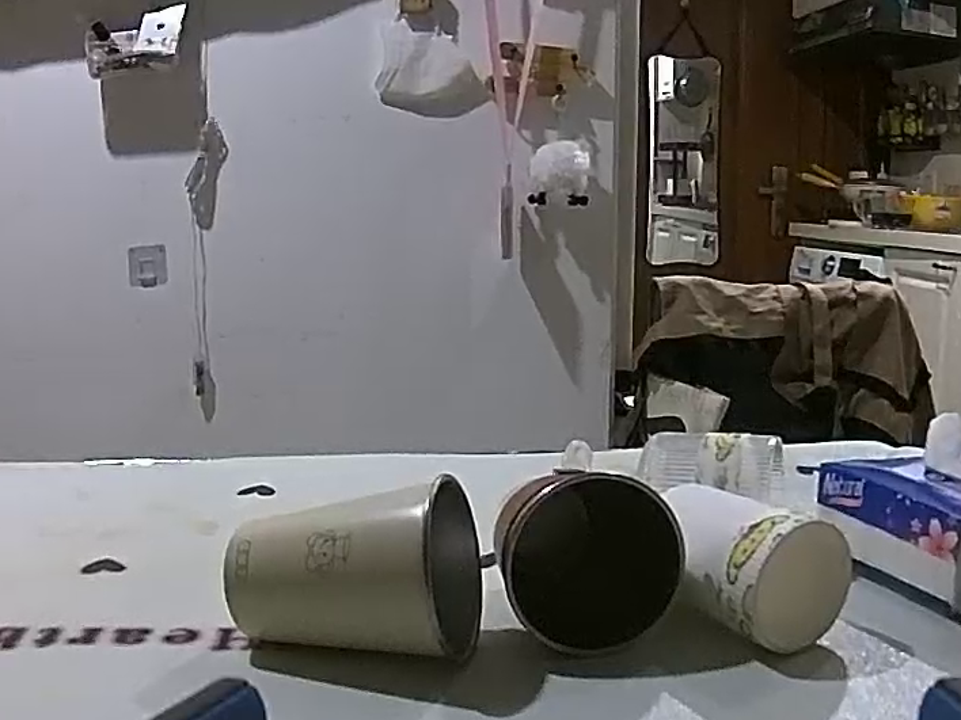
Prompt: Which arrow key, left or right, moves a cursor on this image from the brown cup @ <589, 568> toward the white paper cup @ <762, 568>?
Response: right

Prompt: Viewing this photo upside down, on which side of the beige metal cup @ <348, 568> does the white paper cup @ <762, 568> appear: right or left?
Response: left

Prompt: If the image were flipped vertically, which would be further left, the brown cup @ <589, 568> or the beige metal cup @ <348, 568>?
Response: the beige metal cup

